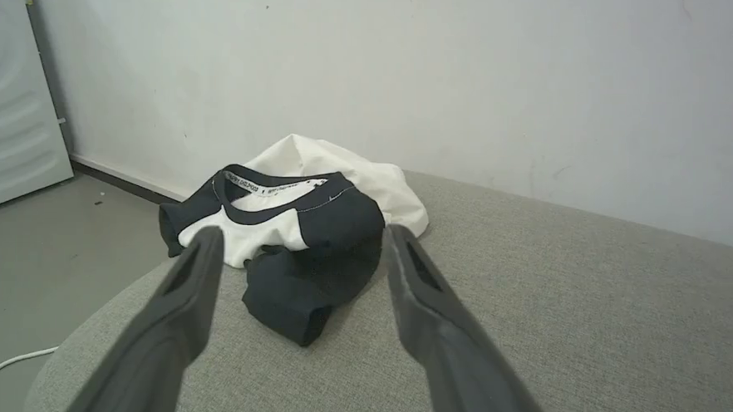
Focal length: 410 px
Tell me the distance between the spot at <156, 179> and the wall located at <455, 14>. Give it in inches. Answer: Approx. 40 inches.
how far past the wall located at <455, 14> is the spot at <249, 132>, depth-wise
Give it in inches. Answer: Approx. 12 inches.
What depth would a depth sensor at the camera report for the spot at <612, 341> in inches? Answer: Approx. 12 inches.
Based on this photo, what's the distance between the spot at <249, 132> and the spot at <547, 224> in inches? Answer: Approx. 27 inches.
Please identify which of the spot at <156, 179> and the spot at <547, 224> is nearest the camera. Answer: The spot at <547, 224>.
